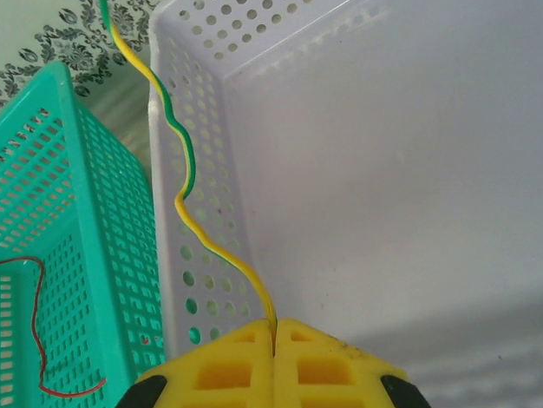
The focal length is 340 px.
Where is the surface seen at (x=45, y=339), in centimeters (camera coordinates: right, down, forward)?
(-21.7, 13.0, 32.4)

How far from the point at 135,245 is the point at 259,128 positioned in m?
0.13

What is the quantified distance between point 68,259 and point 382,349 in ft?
1.04

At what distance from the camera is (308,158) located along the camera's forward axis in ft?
0.81

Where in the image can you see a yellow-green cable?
[179,204]

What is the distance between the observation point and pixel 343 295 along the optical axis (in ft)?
0.67

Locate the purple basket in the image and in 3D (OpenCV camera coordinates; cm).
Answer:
(385, 172), at (7.2, -2.0, 21.6)

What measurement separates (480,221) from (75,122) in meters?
0.25

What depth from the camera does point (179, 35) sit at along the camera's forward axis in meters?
0.28

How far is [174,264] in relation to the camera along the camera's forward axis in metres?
0.18

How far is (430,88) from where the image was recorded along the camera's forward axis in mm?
219

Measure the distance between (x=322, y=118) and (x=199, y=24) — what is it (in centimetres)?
12.9

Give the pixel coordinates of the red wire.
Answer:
[33, 320]

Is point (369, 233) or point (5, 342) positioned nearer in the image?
point (369, 233)

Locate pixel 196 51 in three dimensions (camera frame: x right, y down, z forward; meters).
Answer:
(-0.064, -0.130, 0.293)

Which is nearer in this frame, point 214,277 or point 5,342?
point 214,277

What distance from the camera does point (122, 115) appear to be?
40.9 centimetres

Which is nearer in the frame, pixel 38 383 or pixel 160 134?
pixel 160 134

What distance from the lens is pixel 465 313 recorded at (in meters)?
0.17

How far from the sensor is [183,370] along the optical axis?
0.07 metres
